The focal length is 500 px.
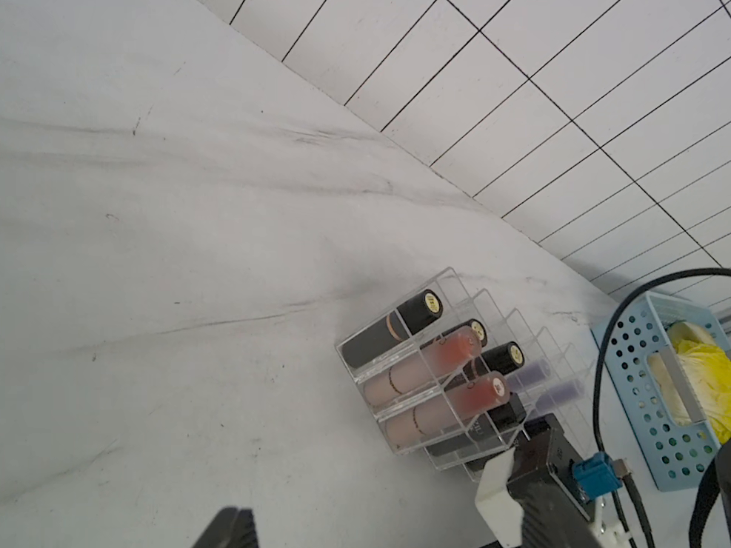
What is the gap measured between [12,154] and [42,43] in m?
0.084

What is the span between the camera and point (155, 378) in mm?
260

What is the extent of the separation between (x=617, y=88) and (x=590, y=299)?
0.289 meters

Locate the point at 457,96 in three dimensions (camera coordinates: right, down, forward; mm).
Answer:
(97, -174, 512)

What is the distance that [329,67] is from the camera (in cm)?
48.3

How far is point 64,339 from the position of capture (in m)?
0.239

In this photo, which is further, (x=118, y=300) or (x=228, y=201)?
(x=228, y=201)

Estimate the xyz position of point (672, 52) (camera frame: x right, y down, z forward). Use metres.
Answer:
(0.300, -0.204, 0.479)

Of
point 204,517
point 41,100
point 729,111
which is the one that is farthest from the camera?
point 729,111

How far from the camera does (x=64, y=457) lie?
22.0 centimetres

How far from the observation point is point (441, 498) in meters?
0.359

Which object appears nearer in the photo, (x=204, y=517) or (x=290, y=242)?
(x=204, y=517)

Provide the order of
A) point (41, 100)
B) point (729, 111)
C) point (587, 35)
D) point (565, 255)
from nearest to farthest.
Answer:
1. point (41, 100)
2. point (587, 35)
3. point (729, 111)
4. point (565, 255)

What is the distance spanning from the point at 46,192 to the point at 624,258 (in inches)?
27.77

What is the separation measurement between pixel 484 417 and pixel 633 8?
37.9 cm

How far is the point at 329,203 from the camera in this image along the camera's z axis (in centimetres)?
41.4

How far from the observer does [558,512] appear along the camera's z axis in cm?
8.2

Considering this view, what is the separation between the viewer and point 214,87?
1.244ft

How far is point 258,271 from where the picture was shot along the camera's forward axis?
1.094 ft

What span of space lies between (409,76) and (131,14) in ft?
0.847

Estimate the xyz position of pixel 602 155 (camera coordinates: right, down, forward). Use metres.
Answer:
(0.275, -0.130, 0.575)

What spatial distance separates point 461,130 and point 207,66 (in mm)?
281
